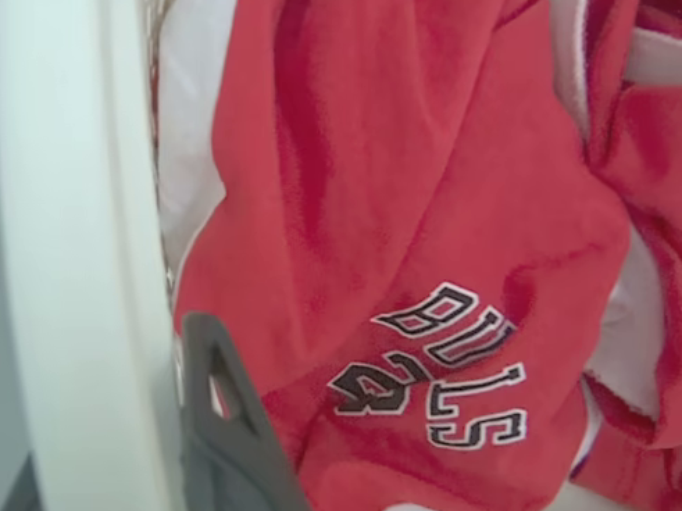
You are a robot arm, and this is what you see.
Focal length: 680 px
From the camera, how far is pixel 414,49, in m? 0.140 m
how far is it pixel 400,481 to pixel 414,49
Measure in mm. 89 mm
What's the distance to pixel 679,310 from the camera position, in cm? 17.5 cm
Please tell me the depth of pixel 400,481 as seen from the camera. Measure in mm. 153 mm
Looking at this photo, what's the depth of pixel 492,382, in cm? 15.3 cm
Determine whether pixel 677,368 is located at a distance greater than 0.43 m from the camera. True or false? false
